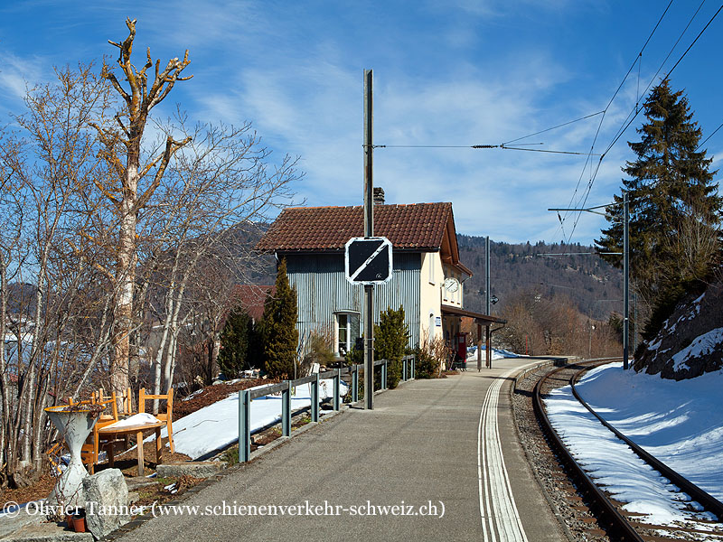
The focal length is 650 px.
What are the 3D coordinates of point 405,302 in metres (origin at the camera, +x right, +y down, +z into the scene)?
(1.79, 1.28, 26.48)

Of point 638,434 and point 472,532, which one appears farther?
point 638,434

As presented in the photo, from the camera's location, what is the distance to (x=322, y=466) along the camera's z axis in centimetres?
781

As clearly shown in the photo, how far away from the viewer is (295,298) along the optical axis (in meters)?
23.1

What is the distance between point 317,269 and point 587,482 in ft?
67.9

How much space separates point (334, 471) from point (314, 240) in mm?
20211

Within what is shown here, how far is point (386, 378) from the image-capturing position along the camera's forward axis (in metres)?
17.4

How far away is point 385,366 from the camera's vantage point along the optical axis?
1701cm

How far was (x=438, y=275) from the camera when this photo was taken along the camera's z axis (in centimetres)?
2984

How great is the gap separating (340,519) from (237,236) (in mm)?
11358

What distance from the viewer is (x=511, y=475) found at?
7707mm

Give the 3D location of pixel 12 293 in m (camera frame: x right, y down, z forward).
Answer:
(-4.91, 0.31, 9.18)

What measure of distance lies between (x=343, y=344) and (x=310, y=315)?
6.36 feet

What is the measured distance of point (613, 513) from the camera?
20.1ft

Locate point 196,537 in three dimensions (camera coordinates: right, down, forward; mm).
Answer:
(-1344, 2170, 5304)

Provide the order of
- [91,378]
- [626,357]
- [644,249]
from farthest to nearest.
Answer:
[644,249]
[626,357]
[91,378]

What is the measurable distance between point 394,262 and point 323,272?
3035 mm

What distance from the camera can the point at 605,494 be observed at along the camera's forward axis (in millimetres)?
7181

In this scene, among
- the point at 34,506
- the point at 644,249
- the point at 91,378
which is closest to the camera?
the point at 34,506

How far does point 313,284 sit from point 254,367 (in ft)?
16.0

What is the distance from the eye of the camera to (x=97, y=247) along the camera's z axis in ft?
34.1

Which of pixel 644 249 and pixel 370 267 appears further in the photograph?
pixel 644 249

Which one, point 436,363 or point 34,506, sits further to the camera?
point 436,363
